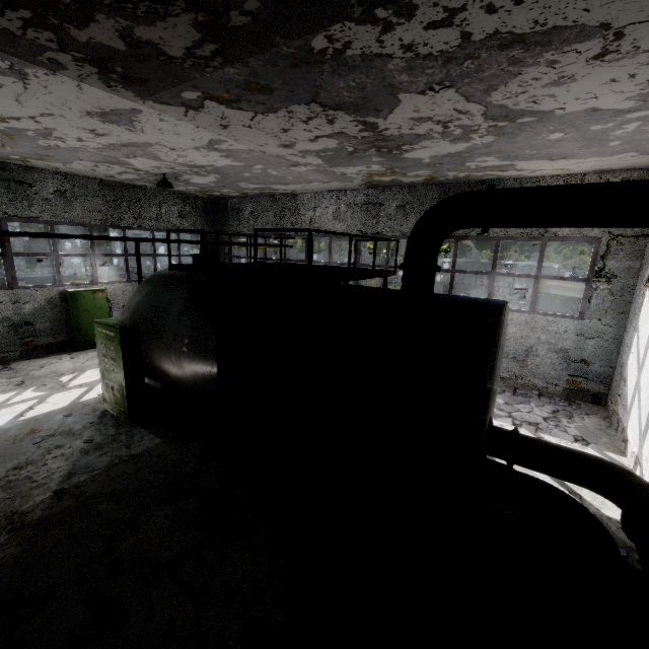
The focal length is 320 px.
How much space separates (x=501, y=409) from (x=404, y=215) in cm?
762

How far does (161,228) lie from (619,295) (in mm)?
18078

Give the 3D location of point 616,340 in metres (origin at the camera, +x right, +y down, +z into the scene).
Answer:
(8.70, 0.47, 9.69)

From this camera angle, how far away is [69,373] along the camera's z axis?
11.0 meters

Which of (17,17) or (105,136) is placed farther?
(105,136)

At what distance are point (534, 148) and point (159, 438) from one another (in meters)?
11.0

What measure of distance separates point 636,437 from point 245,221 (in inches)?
662

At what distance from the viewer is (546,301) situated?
41.6 ft

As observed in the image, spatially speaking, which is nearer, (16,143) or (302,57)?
(302,57)

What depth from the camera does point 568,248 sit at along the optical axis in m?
37.3

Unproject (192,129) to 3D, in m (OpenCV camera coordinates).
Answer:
(-2.92, -4.31, 7.16)

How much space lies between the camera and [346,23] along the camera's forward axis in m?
3.63

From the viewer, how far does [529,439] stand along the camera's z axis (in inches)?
232

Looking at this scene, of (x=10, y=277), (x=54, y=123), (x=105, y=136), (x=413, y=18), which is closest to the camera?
(x=413, y=18)

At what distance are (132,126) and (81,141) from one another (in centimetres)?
242

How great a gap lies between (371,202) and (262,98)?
323 inches

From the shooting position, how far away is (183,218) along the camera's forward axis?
16.6 metres

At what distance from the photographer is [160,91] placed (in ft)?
17.9

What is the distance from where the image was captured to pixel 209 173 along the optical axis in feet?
38.1

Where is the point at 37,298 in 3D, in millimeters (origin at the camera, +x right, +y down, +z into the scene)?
(-10832, -974, 12227)

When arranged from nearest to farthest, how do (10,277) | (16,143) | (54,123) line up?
1. (54,123)
2. (16,143)
3. (10,277)

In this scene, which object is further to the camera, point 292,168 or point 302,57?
point 292,168

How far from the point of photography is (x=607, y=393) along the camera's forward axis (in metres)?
10.0
